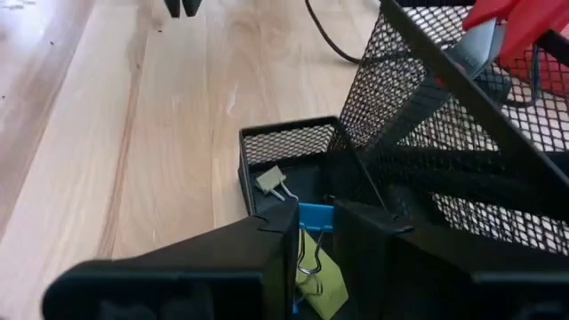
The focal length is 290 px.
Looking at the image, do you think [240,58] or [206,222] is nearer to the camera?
[206,222]

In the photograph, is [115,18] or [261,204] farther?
[115,18]

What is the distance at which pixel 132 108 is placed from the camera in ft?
0.609

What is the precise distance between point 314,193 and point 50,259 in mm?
131

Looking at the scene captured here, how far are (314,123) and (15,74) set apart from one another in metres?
0.202

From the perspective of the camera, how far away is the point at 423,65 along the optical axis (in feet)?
0.307

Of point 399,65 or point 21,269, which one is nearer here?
point 399,65

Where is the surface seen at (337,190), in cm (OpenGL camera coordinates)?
(2.9, -1.7, -16.2)

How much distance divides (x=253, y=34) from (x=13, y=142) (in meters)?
0.186

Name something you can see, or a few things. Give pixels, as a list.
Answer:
- blue binder clip [313,218]

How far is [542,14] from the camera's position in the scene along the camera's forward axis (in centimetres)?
9.3

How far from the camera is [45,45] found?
0.209 m

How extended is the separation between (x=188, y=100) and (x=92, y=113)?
5.8 centimetres

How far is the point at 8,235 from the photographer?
0.132 meters

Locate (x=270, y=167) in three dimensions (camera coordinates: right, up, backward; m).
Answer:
(-0.009, -0.004, -0.169)

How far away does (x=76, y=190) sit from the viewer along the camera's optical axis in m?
0.149

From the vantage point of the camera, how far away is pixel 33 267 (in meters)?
0.126

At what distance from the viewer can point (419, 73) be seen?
0.319ft
